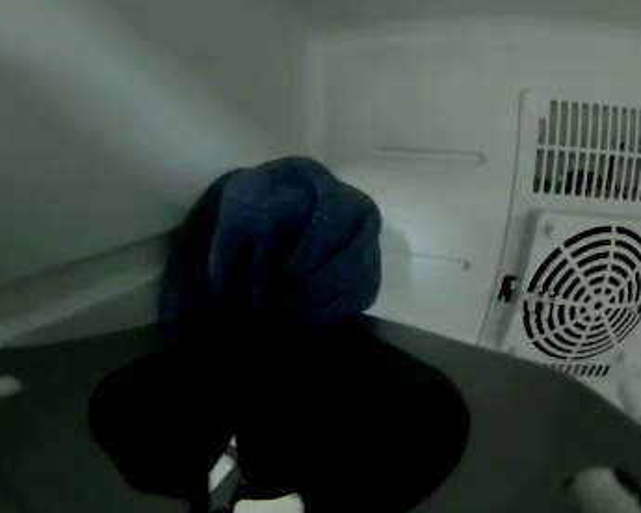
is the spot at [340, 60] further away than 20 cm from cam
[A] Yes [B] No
[B] No
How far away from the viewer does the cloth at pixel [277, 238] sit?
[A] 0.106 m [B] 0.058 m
[A] 0.106 m
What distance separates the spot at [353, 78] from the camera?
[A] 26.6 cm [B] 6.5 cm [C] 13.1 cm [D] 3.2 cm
[C] 13.1 cm
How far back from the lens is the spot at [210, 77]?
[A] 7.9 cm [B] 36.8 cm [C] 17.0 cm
[A] 7.9 cm
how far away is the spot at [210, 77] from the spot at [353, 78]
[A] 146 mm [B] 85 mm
[B] 85 mm
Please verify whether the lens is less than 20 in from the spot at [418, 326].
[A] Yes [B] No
[A] Yes
